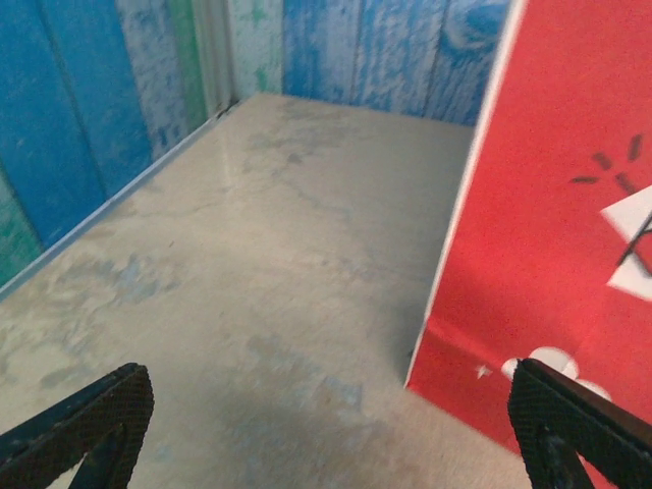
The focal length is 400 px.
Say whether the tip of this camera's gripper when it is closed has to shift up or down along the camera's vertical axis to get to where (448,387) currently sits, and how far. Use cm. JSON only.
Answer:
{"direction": "down", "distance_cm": 3.7}

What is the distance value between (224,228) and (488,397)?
21.7 centimetres

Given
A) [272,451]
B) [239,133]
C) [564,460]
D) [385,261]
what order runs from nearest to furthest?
1. [564,460]
2. [272,451]
3. [385,261]
4. [239,133]

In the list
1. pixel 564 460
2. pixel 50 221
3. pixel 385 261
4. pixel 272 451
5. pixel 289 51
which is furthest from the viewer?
pixel 289 51

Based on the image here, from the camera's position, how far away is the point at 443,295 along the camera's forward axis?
0.167 m

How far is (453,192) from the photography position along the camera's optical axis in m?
0.363

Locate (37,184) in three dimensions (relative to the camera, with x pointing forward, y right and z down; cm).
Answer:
(32.0, -23.7, -4.9)

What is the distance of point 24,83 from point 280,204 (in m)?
0.210

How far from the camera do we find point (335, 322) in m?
0.247

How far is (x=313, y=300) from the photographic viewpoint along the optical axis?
0.854 feet

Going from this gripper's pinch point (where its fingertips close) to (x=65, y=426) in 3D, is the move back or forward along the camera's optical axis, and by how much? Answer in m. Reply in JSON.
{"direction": "back", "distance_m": 0.029}

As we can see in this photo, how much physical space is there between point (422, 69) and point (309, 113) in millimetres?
145

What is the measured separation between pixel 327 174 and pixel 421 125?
0.529 feet

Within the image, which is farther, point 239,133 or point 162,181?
point 239,133

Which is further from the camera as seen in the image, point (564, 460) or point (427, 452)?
point (427, 452)

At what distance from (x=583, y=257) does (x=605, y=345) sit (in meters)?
0.035

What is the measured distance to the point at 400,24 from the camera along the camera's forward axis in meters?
0.451

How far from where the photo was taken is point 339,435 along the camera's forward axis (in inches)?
7.69

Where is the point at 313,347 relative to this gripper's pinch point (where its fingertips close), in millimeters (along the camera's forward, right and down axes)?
(137, -9, 27)

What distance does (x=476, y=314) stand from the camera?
6.35 inches

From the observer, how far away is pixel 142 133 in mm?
428

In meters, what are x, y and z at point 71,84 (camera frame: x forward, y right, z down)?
(0.331, -0.215, -0.135)

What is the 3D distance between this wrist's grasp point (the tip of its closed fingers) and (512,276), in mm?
84

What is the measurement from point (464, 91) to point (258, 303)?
0.374 m

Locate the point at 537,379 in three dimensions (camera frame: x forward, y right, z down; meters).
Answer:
(0.083, 0.044, 0.028)

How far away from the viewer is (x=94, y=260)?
0.277m

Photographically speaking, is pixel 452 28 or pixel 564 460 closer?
pixel 564 460
